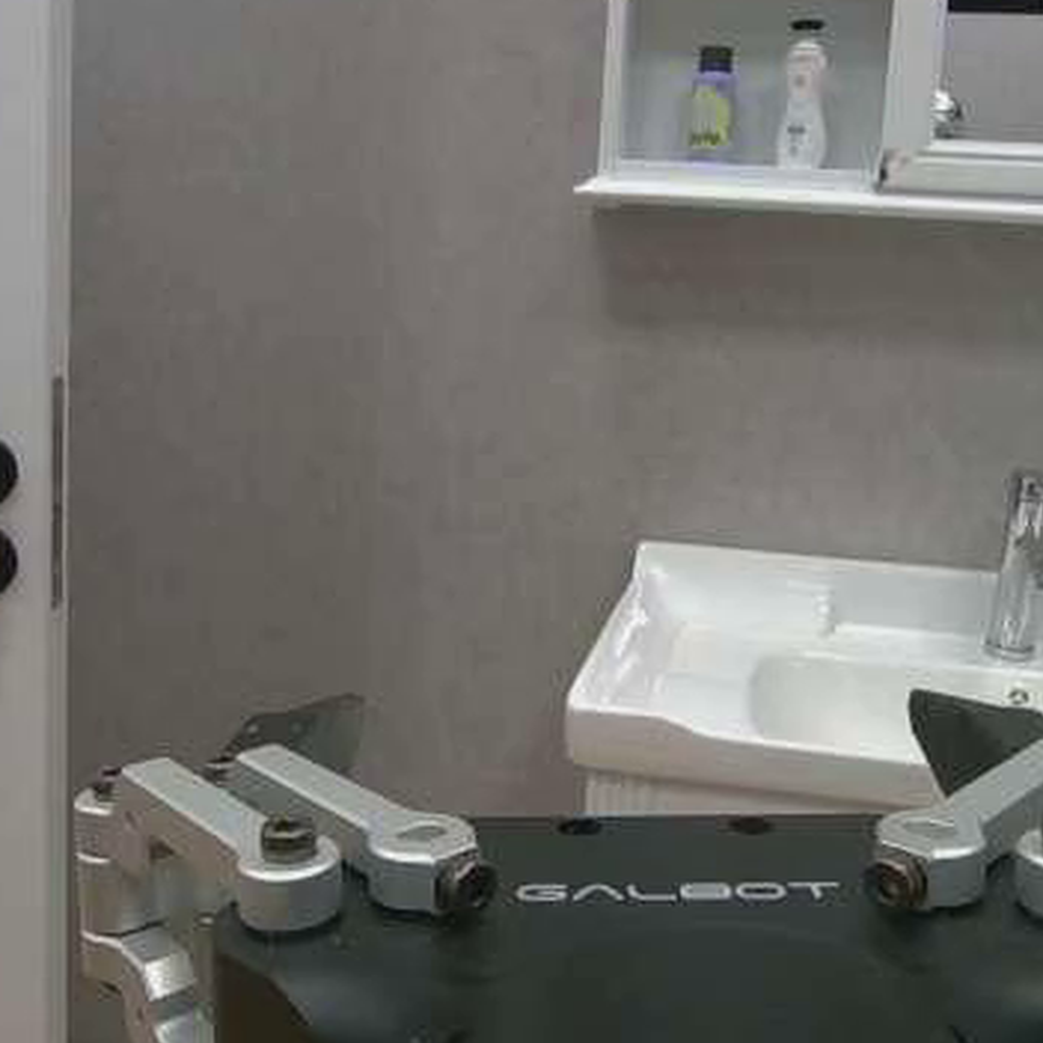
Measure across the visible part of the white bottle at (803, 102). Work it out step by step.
True size ≈ 13.5 cm
Edges: (803, 19), (803, 167)
Apparent size = 167 - 19 = 148 px
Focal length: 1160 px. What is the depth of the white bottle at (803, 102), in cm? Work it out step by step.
Distance from the camera = focal length * true size / apparent size = 1160 * 13.5 / 148 = 105.8 cm
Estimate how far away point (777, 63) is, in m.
1.143
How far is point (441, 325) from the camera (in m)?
1.256
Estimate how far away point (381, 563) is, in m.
1.301
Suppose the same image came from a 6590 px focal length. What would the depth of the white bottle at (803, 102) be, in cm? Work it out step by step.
Distance from the camera = focal length * true size / apparent size = 6590 * 13.5 / 148 = 601.1 cm
